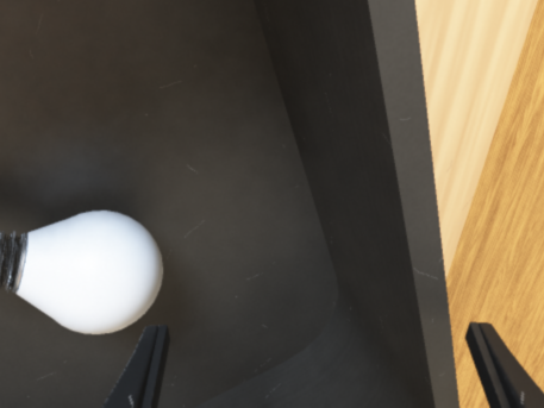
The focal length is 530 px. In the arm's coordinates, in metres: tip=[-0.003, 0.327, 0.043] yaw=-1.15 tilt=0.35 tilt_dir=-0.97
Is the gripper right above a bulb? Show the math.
Bulb: pixel (69, 269)
Going straight down, the gripper lands at: (241, 194)
Gap right in the image ≈ -0.056 m
Gap up in the image ≈ 0.007 m, ignoring height (the point only appears below the landing spot because of the viewpoint)
Image right, in the arm's axes = (cos(yaw), sin(yaw)) = (cos(-1.15), sin(-1.15)) = (0.408, -0.913)
Image up, in the arm's axes = (-sin(yaw), cos(yaw)) = (0.913, 0.408)
Move = gap right × image right + gap up × image up = -0.056 × (0.408, -0.913) + 0.007 × (0.913, 0.408) = (-0.016, 0.054) m
Goal = tip + move = (-0.003, 0.327) + (-0.016, 0.054) = (-0.019, 0.381) m
Distance to move = √((-0.016)² + 0.054²) = 0.056 m
Lined up (within 0.02 m)? 0.056 ≥ 0.02, so no
